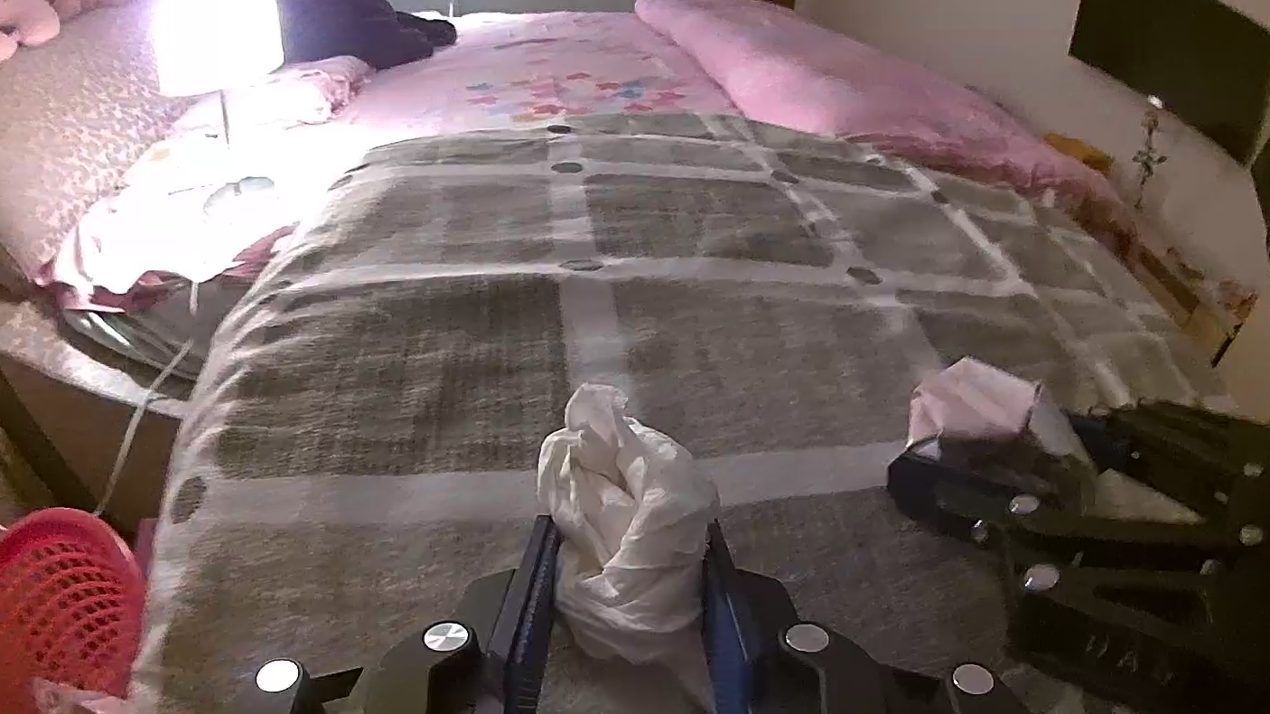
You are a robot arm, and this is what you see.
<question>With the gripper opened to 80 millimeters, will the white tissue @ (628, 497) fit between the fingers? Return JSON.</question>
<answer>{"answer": true}</answer>
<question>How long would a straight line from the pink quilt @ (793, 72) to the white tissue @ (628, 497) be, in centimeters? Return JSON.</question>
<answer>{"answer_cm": 82.0}</answer>
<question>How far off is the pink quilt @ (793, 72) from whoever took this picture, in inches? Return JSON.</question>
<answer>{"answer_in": 27.8}</answer>
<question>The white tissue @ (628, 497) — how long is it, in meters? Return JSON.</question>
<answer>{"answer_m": 0.050}</answer>
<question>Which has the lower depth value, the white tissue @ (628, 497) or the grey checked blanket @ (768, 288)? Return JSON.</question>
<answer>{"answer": "white tissue"}</answer>
